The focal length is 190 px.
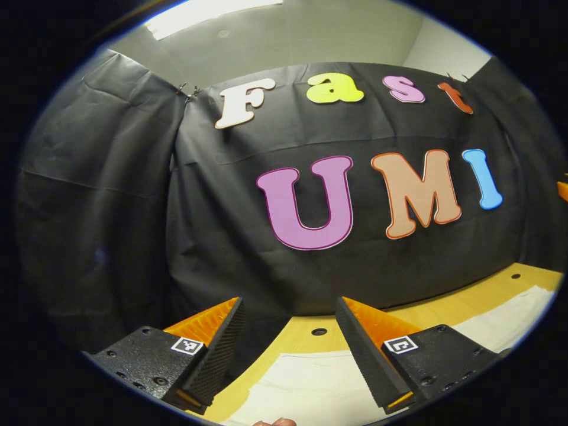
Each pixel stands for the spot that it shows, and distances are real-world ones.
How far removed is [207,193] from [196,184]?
0.221 ft

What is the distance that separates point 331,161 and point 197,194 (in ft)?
1.624

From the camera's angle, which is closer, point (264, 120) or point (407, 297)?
point (407, 297)

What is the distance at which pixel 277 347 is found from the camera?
440 millimetres

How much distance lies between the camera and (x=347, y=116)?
0.589 m

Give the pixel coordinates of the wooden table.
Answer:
(447, 307)

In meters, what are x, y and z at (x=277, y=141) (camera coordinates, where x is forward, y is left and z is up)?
(0.632, 0.024, 0.288)

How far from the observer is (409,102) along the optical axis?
52.5cm

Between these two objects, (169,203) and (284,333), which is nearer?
(284,333)

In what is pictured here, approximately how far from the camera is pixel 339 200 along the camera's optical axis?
1.831 feet

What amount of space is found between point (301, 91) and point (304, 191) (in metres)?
0.496

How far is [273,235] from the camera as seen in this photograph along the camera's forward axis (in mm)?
618

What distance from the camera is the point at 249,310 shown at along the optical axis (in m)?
0.621

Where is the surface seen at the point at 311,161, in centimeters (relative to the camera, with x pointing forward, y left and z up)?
(59.4, -8.9, 19.3)

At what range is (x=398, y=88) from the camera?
549 millimetres

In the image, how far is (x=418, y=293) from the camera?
491 millimetres

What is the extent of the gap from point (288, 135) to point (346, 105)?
27.4cm

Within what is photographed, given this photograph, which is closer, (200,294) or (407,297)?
(407,297)
